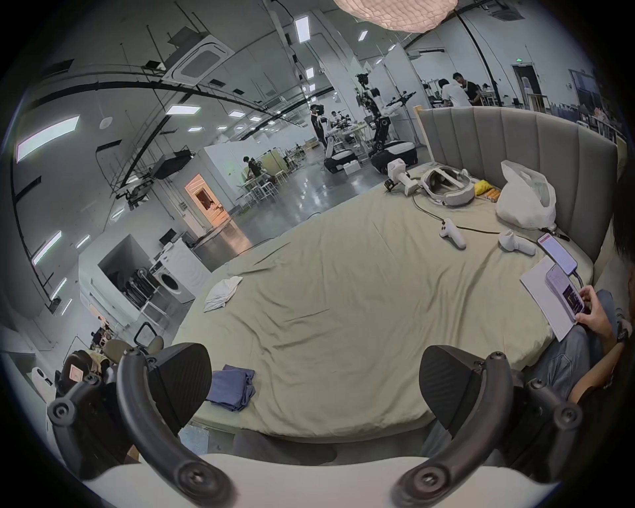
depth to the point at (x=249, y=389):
17.2 inches
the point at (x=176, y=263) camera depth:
90.2 inches
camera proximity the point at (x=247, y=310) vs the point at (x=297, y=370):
the point at (x=297, y=370)
